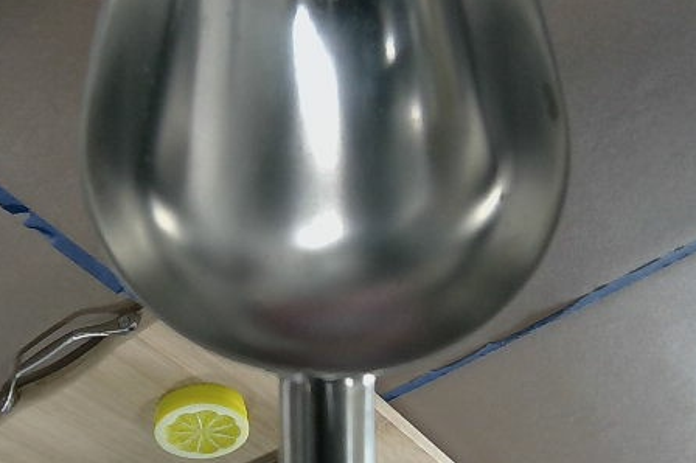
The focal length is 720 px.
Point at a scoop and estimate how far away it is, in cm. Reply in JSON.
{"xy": [327, 123], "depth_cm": 9.3}
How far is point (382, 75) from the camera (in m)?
0.092
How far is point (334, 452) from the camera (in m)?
0.112
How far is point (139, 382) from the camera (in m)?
0.438
